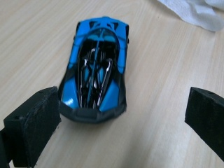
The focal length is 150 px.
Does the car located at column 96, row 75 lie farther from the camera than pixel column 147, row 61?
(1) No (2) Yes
(1) No
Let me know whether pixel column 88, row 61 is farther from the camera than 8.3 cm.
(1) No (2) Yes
(2) Yes
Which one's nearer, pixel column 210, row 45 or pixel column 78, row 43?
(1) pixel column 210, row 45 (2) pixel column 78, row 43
(2) pixel column 78, row 43
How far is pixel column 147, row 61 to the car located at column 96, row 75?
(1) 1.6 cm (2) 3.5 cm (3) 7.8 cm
(3) 7.8 cm
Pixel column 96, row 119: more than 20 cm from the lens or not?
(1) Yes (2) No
(2) No
